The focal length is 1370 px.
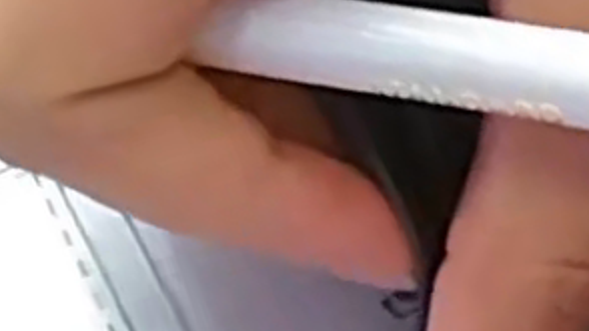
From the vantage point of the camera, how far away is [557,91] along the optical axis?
12.9 cm

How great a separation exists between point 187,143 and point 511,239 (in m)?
0.034

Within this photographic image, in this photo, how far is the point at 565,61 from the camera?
12.9 cm

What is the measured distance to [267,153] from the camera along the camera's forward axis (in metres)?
0.141

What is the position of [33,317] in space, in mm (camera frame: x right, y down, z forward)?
(-31, 18, 168)

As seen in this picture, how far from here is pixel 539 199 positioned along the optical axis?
139 millimetres

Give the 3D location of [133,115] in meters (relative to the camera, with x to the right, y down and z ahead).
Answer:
(-0.015, -0.005, 0.132)

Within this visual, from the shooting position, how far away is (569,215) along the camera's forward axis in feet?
0.453

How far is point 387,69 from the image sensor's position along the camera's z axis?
0.442ft

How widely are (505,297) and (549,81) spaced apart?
0.93 inches

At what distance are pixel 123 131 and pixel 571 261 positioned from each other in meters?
0.046

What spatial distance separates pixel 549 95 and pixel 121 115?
4.1cm

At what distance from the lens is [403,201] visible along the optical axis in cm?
14.7

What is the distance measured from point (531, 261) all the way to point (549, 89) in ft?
0.063

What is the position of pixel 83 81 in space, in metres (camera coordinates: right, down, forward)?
(-0.019, -0.008, 0.129)

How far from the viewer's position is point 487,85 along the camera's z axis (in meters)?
0.131

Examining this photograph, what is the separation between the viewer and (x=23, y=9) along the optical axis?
13.0cm
